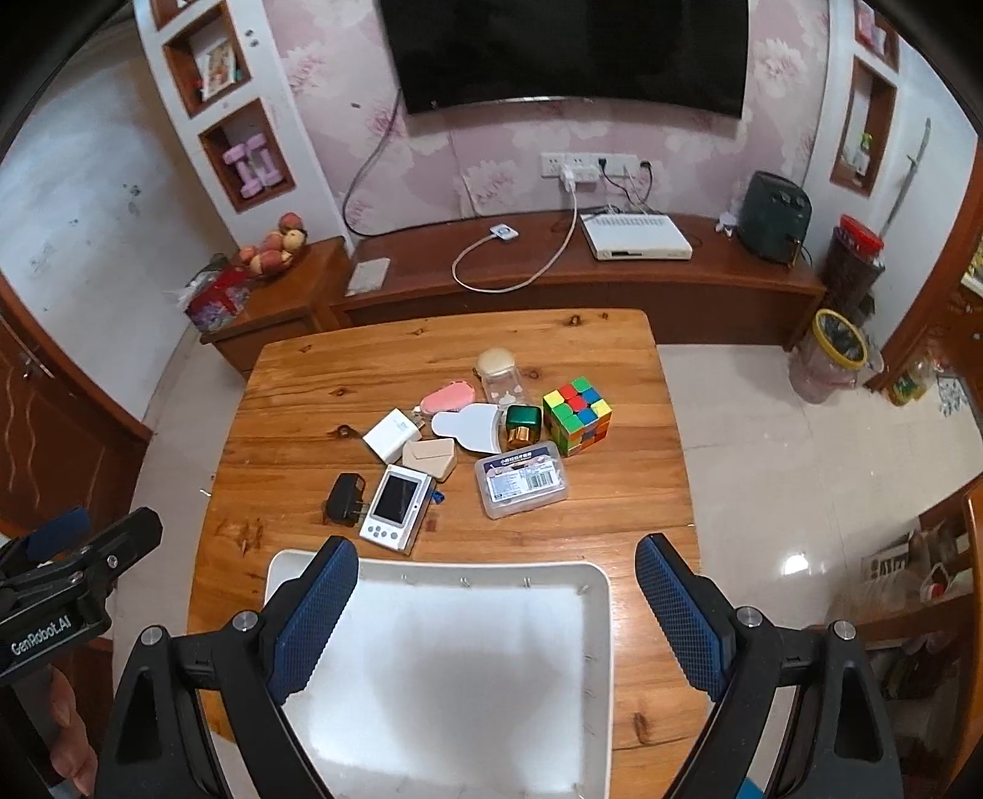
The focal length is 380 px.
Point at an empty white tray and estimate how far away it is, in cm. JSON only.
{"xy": [599, 645], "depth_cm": 26.6}
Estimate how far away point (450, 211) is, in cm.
116.7
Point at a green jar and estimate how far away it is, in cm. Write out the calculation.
Location: (523, 425)
Edges: (523, 404), (523, 447)
Size in the image = 447 - 404 = 43 px
True size: about 4.6 cm
Depth = focal length * true size / size in the image = 380 * 4.6 / 43 = 40.7 cm
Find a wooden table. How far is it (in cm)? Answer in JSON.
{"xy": [306, 381], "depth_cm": 51.2}
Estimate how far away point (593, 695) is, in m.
0.26
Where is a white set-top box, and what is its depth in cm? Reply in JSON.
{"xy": [636, 238], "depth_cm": 97.2}
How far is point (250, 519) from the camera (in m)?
0.41
